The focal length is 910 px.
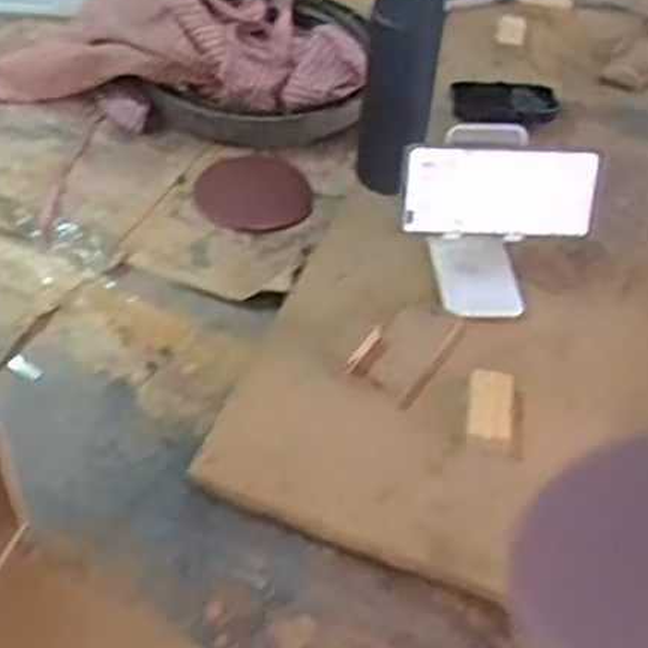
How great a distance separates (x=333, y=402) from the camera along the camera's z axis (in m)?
0.694

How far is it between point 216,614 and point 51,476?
0.163 m

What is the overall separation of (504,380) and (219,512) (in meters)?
0.239

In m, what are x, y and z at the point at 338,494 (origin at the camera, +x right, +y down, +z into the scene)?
(0.009, 0.119, 0.656)

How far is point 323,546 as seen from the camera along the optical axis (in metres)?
0.633

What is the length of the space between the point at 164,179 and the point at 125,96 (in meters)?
0.123

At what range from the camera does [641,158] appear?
3.277 ft

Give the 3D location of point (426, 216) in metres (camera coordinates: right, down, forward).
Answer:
(0.086, -0.091, 0.774)

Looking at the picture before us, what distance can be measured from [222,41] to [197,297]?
30.0 centimetres

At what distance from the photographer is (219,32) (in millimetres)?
920

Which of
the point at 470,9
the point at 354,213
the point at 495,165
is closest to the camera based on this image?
the point at 495,165

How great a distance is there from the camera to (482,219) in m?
0.791

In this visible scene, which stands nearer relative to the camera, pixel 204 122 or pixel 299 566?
pixel 299 566

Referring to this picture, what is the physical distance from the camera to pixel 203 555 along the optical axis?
0.619 meters

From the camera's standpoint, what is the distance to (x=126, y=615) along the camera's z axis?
0.590 m

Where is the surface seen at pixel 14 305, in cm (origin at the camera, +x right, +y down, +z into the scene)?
(-26.8, -1.6, 77.2)

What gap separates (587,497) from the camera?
498mm

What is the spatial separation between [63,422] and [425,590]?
0.973 ft

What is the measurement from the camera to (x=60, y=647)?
1.912ft

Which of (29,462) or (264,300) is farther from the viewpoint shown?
(264,300)

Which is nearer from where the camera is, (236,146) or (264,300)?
(264,300)

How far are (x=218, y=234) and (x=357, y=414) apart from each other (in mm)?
262

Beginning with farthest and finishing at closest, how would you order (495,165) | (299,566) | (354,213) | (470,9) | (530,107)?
(470,9) → (530,107) → (354,213) → (495,165) → (299,566)
